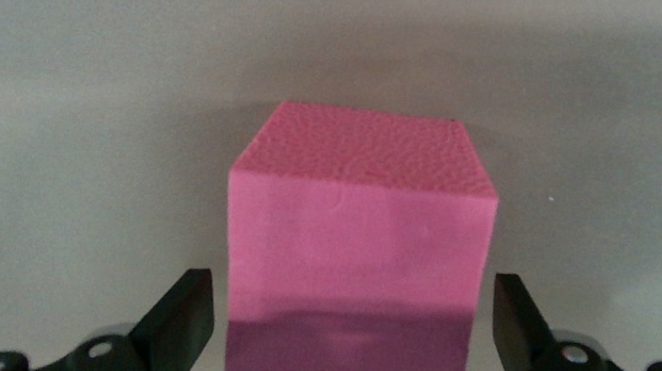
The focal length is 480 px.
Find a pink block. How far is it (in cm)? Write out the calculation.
Location: (362, 209)
Opposite edges: (229, 239), (484, 264)
Apparent size = √((484 - 229)² + (264 - 239)²) = 256 px
True size ≈ 5.8 cm
Distance = focal length × true size / apparent size = 480 × 5.8 / 256 = 10.9 cm
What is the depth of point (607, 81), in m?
0.153
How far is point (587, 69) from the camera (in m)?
0.152
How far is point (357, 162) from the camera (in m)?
0.114
